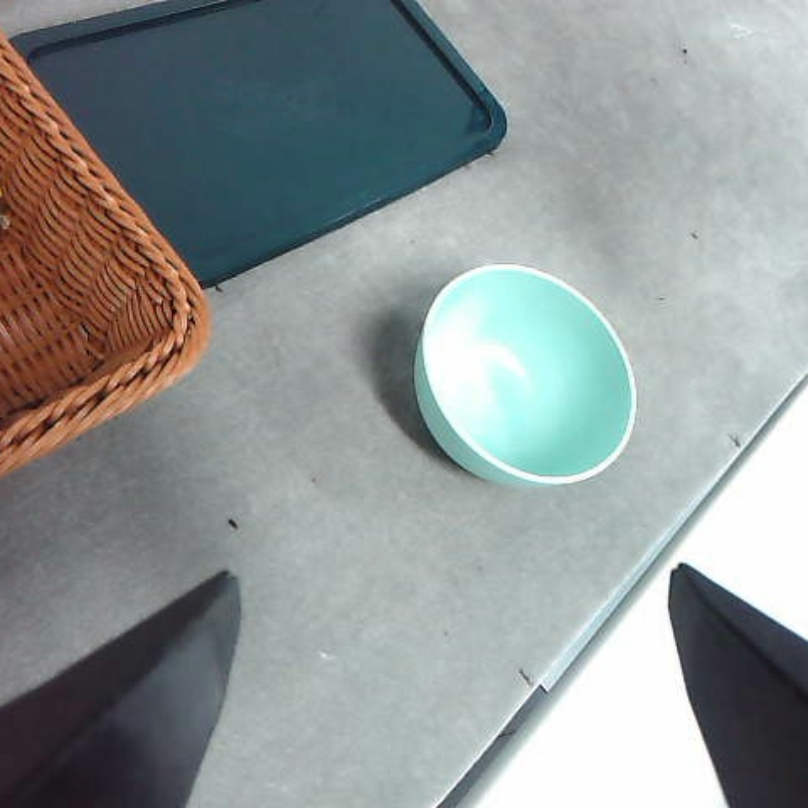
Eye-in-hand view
How far are the gripper fingertips from the basket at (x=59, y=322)? I need it in inches.

Approx. 11.5 inches

How far forward until the jaws are level with the dark tray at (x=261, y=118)? I need it in inches.

Approx. 14.4 inches

how far sideways is the dark tray from the tool tip
I need it in inches.

Left: 4.5 inches

How far are you from the bowl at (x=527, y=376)? Measure from the fingertips. I need it in inches.

Approx. 13.1 inches

Find the gripper-frame vertical offset from the pointing axis to the dark tray. I need it in inches.

Up: 2.8 inches

